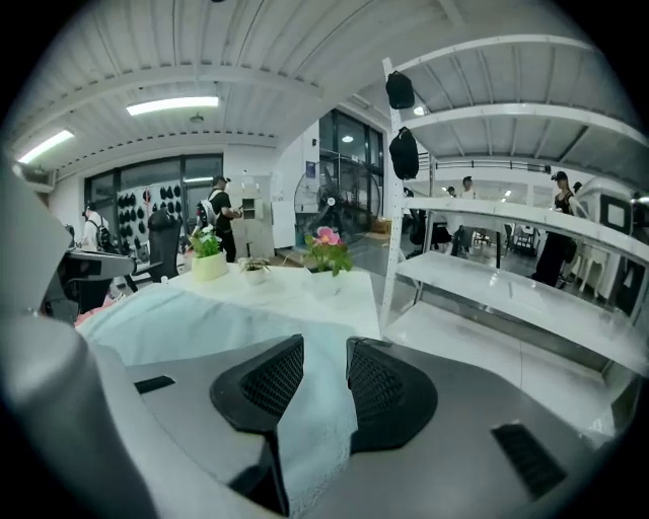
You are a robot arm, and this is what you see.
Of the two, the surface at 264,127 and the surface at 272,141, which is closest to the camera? The surface at 264,127.
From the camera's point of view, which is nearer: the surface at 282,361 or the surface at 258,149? The surface at 282,361.
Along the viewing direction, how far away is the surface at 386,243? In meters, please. 3.61 meters.
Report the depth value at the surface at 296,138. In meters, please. 2.62 meters.
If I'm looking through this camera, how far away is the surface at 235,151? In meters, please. 2.59 meters.
